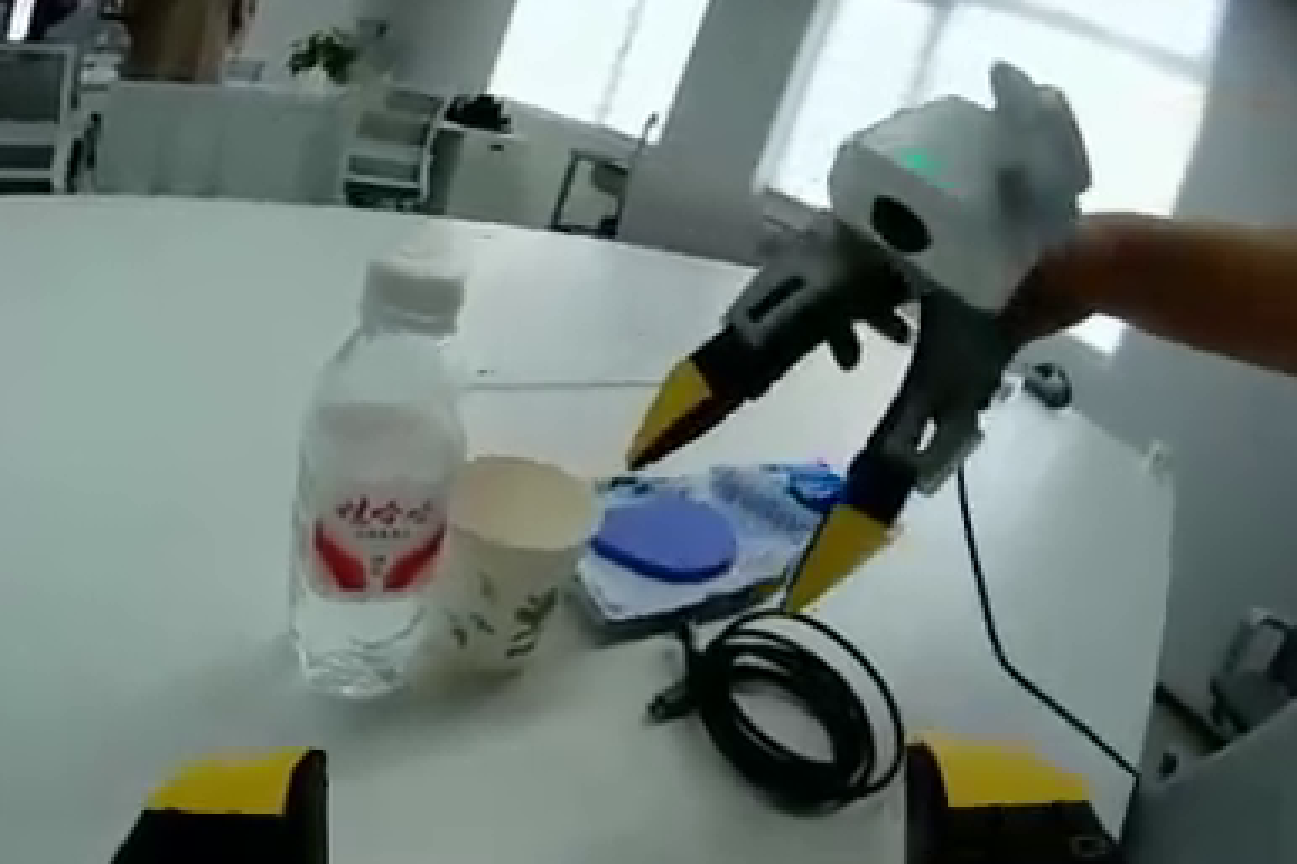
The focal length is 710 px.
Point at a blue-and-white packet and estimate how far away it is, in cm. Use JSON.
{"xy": [693, 542], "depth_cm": 44.4}
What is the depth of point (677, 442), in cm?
28.5
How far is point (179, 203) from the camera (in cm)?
79.4
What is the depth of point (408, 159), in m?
3.16
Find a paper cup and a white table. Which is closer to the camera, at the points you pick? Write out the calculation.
Paper cup: at (515, 563), depth ≈ 27.0 cm
White table: at (62, 381), depth ≈ 37.1 cm
Compare the depths: 27.0 < 37.1
Closer: paper cup
